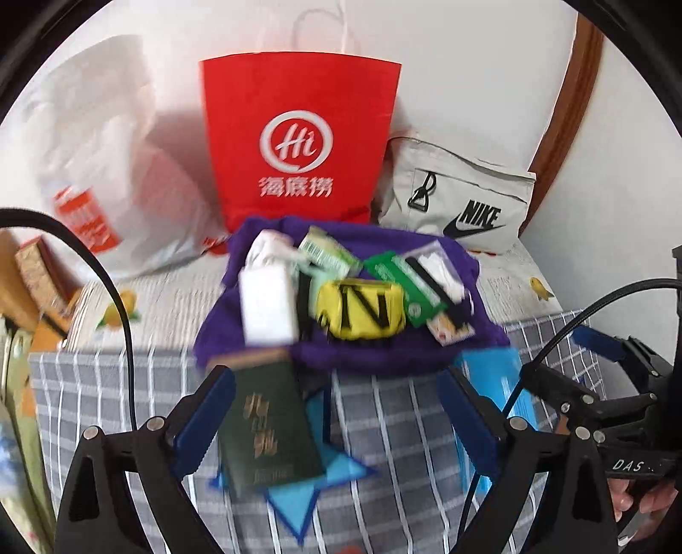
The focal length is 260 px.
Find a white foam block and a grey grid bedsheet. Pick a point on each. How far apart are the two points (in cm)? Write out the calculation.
White foam block: pixel (266, 291), depth ≈ 25.9 cm
Grey grid bedsheet: pixel (391, 424), depth ≈ 25.0 cm
Offset across the image ≈ 19.1 cm
Depth offset = 25.9 − 25.0 = 0.9 cm
Total distance = √(offset across the image² + depth offset²) = √(19.1² + 0.9²) = 19.1 cm
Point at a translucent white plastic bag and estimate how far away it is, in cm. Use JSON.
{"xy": [138, 212], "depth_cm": 21.9}
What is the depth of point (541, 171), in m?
0.464
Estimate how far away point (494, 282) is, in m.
0.401
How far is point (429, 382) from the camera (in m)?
0.282
